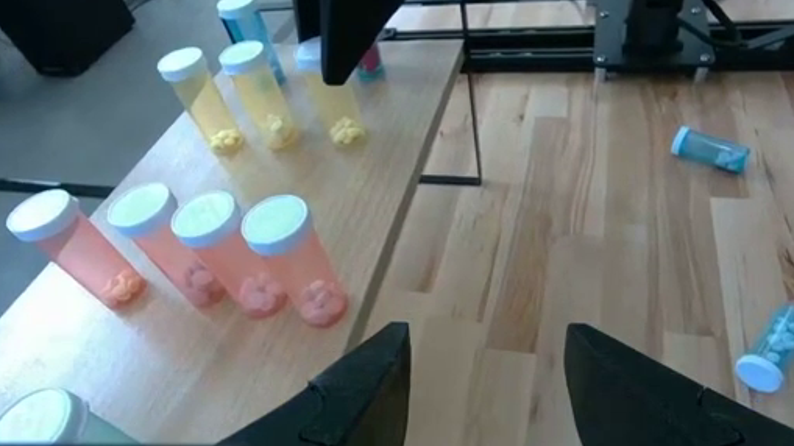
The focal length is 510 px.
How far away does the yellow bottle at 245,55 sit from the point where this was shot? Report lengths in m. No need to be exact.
Looks like 0.28 meters.
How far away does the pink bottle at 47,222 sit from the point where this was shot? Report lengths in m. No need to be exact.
Looks like 0.21 meters.
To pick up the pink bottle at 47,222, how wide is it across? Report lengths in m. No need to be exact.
roughly 0.02 meters
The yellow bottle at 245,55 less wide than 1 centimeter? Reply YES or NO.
NO.
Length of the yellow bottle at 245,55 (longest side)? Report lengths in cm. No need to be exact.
6 centimeters, roughly.
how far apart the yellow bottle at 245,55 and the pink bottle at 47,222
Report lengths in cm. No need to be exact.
Close to 13 centimeters.
